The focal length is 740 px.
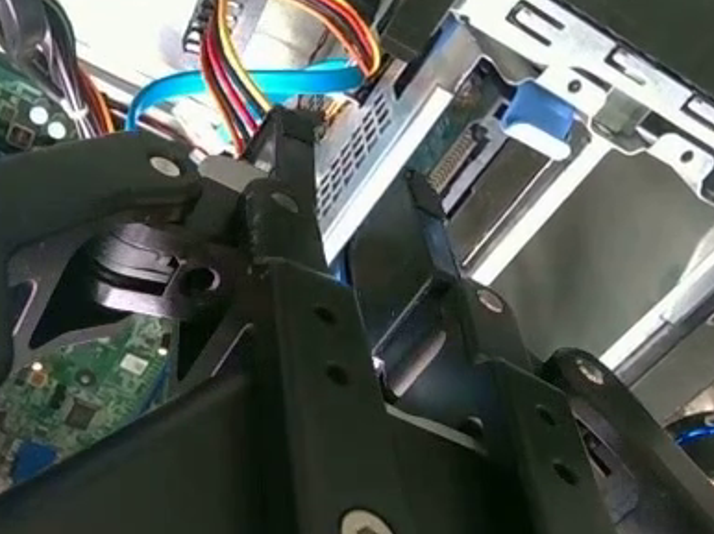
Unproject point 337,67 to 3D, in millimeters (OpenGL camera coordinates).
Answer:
(-6, 62, -224)

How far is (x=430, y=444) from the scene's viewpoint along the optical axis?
0.091 meters

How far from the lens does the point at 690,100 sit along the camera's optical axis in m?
0.162

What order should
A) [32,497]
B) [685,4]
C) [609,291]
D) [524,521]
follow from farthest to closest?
[609,291], [685,4], [524,521], [32,497]

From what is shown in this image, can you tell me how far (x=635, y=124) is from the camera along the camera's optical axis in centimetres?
18.3

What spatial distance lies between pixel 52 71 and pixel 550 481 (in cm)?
21.8

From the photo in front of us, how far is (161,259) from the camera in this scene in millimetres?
103

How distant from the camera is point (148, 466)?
68 millimetres

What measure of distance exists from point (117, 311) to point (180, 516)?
0.140 ft

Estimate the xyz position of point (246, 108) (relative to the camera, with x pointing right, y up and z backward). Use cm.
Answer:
(-2.5, 3.6, -16.1)

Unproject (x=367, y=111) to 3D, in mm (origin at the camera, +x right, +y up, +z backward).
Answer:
(3, 49, -230)

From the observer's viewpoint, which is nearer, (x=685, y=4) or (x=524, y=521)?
(x=524, y=521)

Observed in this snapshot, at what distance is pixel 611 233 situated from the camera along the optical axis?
260 mm

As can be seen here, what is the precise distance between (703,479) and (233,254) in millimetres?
73

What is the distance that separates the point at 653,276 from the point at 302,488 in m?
0.175

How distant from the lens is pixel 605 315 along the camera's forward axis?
234mm

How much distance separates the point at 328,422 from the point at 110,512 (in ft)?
0.074

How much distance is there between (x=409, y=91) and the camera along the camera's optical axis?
0.202 metres

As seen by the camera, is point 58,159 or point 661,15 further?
point 661,15

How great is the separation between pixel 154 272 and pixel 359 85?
0.149 m

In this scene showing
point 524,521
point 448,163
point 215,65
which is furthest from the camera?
point 448,163

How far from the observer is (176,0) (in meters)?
0.305
